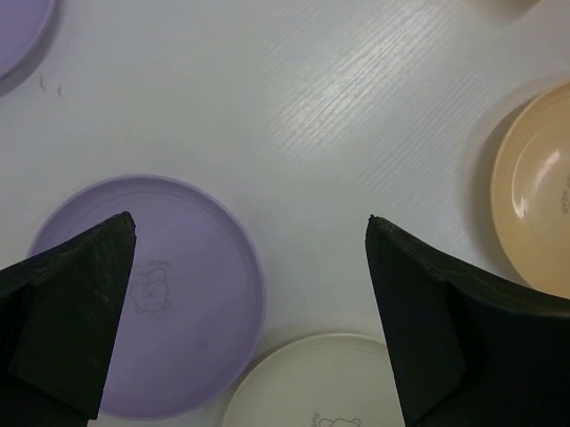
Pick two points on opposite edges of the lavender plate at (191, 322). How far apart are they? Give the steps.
Physical size ~ 19.7 cm
Edge pixels: (110, 180), (209, 399)
Apparent size = sqrt((209 - 110)**2 + (399 - 180)**2) = 240 px
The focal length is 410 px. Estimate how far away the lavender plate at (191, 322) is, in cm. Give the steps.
Distance = focal length * physical size / apparent size = 410 * 19.7 / 240 = 33.7 cm
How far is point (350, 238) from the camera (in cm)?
35.0
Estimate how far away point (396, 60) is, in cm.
34.9
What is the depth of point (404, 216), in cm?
34.9
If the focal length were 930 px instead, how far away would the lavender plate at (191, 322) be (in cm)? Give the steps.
Distance = focal length * physical size / apparent size = 930 * 19.7 / 240 = 76.3 cm
